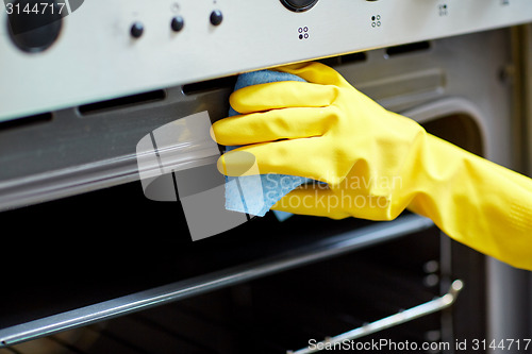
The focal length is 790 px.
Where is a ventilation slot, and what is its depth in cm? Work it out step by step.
Pixel: (122, 102)
Opposite edges: (80, 111), (165, 94)
Size in the image = √((165 - 80)² + (111 - 94)²) = 87 px
Actual size ≈ 8.4 cm
Distance from the camera = focal length × actual size / size in the image = 790 × 8.4 / 87 = 76.3 cm
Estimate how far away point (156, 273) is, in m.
0.863
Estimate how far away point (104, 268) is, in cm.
88.5
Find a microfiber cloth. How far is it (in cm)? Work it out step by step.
Pixel: (267, 182)
Opposite edges: (258, 215), (263, 70)
Size in the image = √((263 - 258)² + (215 - 70)²) = 145 px
Actual size ≈ 13.9 cm
Distance from the camera = focal length × actual size / size in the image = 790 × 13.9 / 145 = 75.7 cm
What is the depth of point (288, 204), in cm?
80.0
